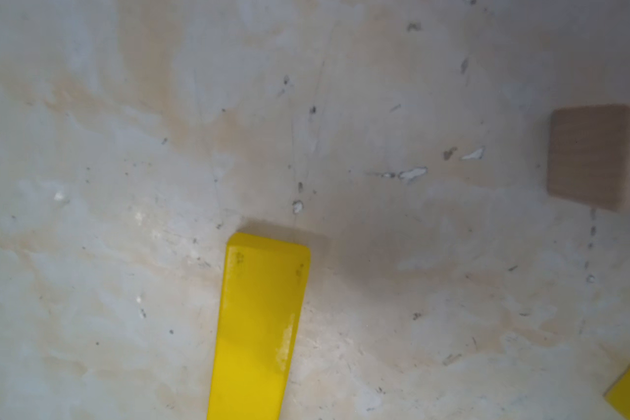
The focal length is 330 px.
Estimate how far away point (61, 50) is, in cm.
10.7
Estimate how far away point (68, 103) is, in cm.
11.2
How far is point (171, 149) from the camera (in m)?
0.116
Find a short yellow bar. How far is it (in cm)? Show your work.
Position in the image: (265, 265)
Edges: (216, 342), (291, 355)
Apparent size = √((291 - 216)² + (355 - 342)²) = 76 px
Real size ≈ 2.8 cm
Depth = focal length × real size / apparent size = 330 × 2.8 / 76 = 12.2 cm
